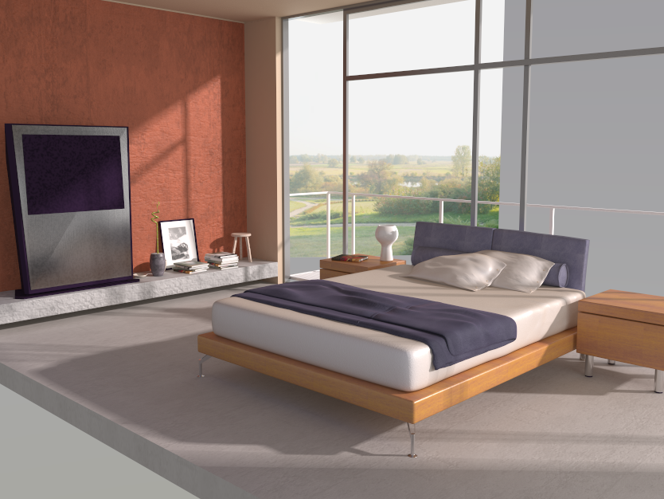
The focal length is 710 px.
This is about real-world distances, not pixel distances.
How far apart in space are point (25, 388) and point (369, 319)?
105 inches

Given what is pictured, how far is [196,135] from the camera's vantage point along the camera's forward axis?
8.23 m

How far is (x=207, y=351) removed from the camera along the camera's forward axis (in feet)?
16.6

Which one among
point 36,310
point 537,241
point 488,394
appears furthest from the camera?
point 36,310

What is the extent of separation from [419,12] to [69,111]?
2001 cm

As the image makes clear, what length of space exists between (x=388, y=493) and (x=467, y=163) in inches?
921

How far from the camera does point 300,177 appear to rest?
25.3m

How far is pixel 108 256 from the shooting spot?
23.2 feet

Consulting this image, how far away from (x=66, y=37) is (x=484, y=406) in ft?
17.6

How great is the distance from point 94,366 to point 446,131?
855 inches

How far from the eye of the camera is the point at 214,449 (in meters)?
3.94

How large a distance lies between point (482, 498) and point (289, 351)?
1592mm

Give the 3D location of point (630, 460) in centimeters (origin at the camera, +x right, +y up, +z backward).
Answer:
(159, -112, -376)

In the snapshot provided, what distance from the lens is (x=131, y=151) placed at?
7661mm

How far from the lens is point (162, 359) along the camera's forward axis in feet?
18.3

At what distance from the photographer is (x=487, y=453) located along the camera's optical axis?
12.7 feet

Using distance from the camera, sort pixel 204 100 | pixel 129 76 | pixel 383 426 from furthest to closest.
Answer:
pixel 204 100 → pixel 129 76 → pixel 383 426

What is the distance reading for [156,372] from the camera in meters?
5.26

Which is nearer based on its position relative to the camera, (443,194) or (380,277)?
(380,277)

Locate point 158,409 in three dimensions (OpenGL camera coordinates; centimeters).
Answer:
(-110, -101, -453)

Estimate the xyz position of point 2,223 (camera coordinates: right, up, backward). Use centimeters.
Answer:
(-313, 25, -678)

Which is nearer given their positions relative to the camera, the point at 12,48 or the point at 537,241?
the point at 537,241
